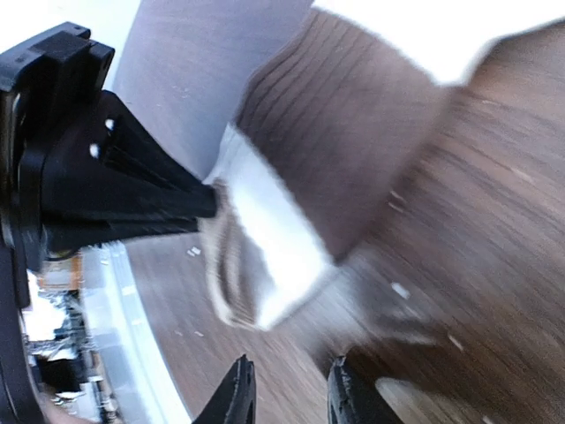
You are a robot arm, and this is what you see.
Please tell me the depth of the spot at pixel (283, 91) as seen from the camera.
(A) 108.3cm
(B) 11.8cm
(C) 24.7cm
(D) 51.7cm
B
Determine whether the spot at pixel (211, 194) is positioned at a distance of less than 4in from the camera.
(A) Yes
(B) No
B
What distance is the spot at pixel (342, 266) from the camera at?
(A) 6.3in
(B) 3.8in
B
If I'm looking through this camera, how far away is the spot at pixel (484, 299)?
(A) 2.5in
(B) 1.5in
A
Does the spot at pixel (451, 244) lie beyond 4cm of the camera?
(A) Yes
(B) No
A
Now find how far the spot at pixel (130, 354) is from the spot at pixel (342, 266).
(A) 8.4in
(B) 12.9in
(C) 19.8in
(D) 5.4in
B
